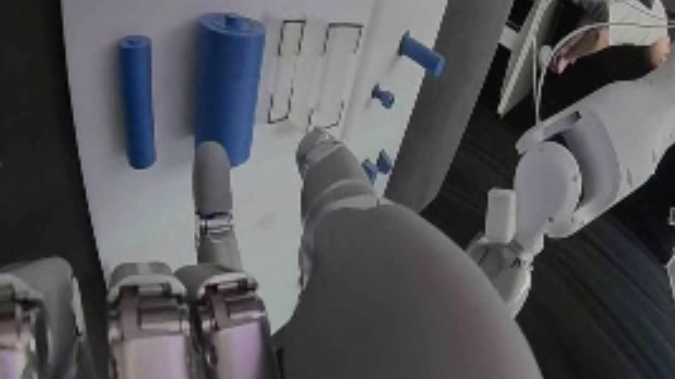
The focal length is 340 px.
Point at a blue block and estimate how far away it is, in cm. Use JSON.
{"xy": [228, 87], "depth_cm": 15.5}
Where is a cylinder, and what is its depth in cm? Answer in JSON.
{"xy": [137, 102], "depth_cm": 14.0}
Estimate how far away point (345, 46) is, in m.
0.231
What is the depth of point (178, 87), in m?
0.165
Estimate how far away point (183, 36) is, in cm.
15.2
